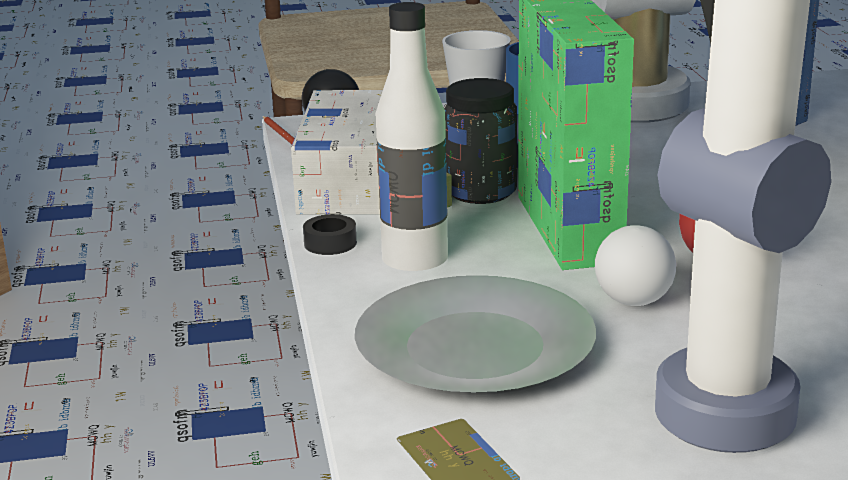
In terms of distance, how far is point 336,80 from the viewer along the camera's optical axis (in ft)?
4.939

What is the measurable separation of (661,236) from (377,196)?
1.022 ft

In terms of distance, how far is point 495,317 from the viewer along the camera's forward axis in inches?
43.88

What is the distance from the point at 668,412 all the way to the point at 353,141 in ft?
1.564

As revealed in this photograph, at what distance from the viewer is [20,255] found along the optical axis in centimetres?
270.3

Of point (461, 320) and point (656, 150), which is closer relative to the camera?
point (461, 320)

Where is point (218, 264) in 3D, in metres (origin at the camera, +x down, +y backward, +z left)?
(0.048, -2.641, 0.399)

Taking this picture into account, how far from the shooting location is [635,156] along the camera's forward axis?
1440mm

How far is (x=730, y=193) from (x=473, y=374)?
267mm

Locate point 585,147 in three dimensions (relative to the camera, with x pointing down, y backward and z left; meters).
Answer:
(-0.078, -1.152, -0.137)

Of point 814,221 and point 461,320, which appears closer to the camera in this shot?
point 814,221

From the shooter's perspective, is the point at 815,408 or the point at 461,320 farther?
the point at 461,320

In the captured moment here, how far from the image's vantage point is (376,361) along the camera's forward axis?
1.030 m

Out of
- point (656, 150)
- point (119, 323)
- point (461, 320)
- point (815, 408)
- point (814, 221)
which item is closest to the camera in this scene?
point (814, 221)

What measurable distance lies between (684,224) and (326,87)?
1.595ft

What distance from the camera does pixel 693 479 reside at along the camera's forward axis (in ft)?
2.983

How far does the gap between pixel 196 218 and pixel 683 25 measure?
5.971ft

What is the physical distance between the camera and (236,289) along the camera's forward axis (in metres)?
2.542

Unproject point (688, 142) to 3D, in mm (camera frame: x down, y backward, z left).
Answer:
(-64, -893, -173)

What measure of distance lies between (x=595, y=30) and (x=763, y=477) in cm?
41.6

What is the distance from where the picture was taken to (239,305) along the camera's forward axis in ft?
8.147

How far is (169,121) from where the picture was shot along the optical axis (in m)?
3.392

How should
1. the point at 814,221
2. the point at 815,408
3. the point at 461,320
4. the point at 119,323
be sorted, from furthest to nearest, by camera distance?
the point at 119,323 > the point at 461,320 > the point at 815,408 > the point at 814,221
